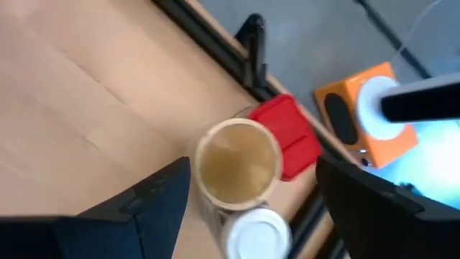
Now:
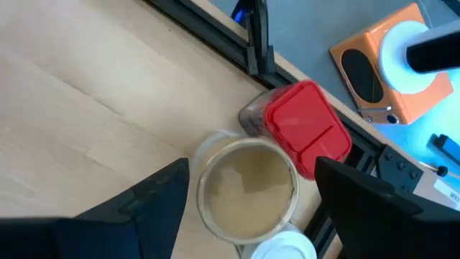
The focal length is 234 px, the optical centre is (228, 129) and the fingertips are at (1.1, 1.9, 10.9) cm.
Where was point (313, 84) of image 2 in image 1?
[293, 98]
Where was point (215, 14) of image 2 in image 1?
[221, 31]
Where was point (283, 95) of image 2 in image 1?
[268, 103]
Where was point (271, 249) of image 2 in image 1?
[249, 222]
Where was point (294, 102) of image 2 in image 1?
[276, 110]
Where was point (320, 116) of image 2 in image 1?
[296, 125]
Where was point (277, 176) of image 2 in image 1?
[262, 158]
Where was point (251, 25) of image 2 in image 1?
[250, 46]
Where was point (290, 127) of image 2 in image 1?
[272, 129]
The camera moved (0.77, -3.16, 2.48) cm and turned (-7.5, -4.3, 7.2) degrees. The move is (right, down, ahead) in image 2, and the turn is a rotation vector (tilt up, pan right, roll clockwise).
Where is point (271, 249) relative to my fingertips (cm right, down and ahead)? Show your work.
Match in image 1: (249, 222)
Lens distortion: small
Without the rotation = (249, 222) rotated by (7.5, 4.3, -7.2) degrees = (275, 185)
Disparity in y = 185 - 249 = -64 px
Pixels from centre = 185 - 129 = 56 px
Depth = (focal length * move down - pixels from centre * move ahead) / disparity = (234 * (-3.16) - 56 * 2.48) / (-64) = (-739.44 - 138.88) / (-64) = -878.32 / (-64) = 13.7 cm
Right of the camera = (x - centre x) * depth / focal length = (271 - 228) * 13.7 / 234 = 2.5 cm
Down from the camera = (y - centre y) * depth / focal length = (249 - 129) * 13.7 / 234 = 7.0 cm
From the fingertips = (right, down, depth) - fingertips = (2.5, 7.0, 13.7) - (1.1, 1.9, 10.9) = (1.4, 5.1, 2.8) cm
If I closed now, would that point be between the fingertips? no
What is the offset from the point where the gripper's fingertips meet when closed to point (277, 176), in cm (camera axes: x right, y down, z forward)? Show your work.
Match in image 1: (262, 158)
Lens distortion: small
Without the rotation = (262, 158) rotated by (7.5, 4.3, -7.2) degrees = (281, 122)
Disparity in y = 122 - 176 = -54 px
Pixels from centre = 122 - 129 = -7 px
Depth = (focal length * move down - pixels from centre * move ahead) / disparity = (234 * (-3.16) - (-7) * 2.48) / (-54) = (-739.44 - (-17.36)) / (-54) = -722.08 / (-54) = 13.4 cm
Right of the camera = (x - centre x) * depth / focal length = (277 - 228) * 13.4 / 234 = 2.8 cm
Down from the camera = (y - centre y) * depth / focal length = (176 - 129) * 13.4 / 234 = 2.7 cm
From the fingertips = (right, down, depth) - fingertips = (2.8, 2.7, 13.4) - (1.1, 1.9, 10.9) = (1.7, 0.8, 2.5) cm
If I closed now, would that point be between the fingertips? no
